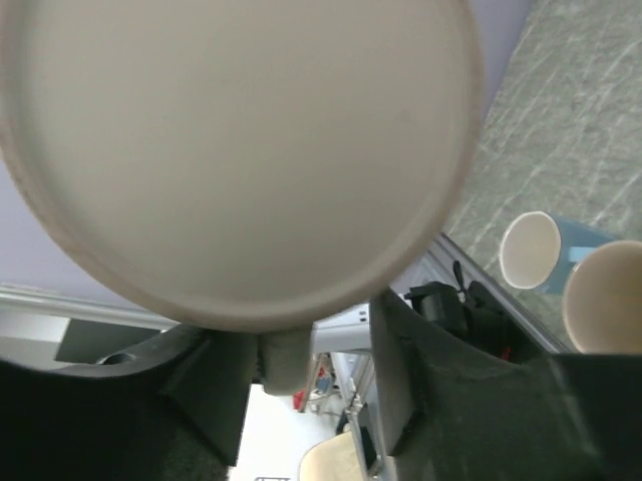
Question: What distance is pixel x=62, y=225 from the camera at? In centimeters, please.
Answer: 8.0 cm.

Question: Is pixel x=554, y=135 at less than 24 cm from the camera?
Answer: No.

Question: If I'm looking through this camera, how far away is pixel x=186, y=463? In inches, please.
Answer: 3.0 in.

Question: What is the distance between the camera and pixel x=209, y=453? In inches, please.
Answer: 3.5 in.

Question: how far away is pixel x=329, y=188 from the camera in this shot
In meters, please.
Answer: 0.084 m.

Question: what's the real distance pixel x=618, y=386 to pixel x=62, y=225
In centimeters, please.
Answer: 9.3 cm.

